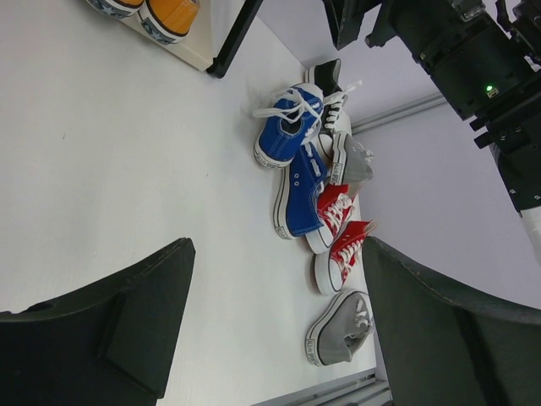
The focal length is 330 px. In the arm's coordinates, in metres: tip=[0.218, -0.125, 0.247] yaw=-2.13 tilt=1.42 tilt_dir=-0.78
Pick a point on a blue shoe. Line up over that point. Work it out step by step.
Blue shoe: at (296, 216)
Going straight down, the gripper lands at: (52, 294)
Offset right in the picture ≈ 0.313 m
Offset up in the picture ≈ 0.165 m
Picture right, in the arm's axes = (cos(yaw), sin(yaw)) = (cos(-2.13), sin(-2.13)) = (-0.531, -0.848)
Picture up, in the arm's axes = (-sin(yaw), cos(yaw)) = (0.848, -0.531)
Move = offset right · picture right + offset up · picture up = 0.313 · (-0.531, -0.848) + 0.165 · (0.848, -0.531) = (-0.026, -0.353) m
Goal = tip + move = (0.218, -0.125) + (-0.026, -0.353) = (0.192, -0.478) m
Distance to move = √((-0.026)² + (-0.353)²) = 0.354 m
Lined up before the move (within 0.02 m)? 0.354 ≥ 0.02, so no
